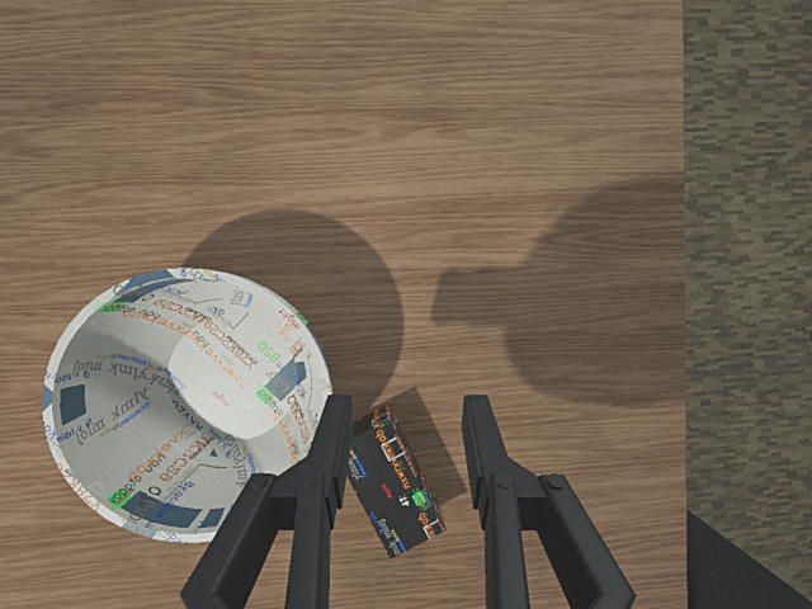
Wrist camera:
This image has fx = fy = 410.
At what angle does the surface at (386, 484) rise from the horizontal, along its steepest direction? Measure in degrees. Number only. 0
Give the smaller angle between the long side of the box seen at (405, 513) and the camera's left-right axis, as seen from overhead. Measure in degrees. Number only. 64
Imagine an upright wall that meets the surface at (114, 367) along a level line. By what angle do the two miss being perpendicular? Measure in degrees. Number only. 66
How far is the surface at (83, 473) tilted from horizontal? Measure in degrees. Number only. 87
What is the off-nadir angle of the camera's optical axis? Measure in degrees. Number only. 6
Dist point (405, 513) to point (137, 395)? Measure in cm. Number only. 15.1
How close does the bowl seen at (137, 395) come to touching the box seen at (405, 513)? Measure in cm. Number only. 1.1
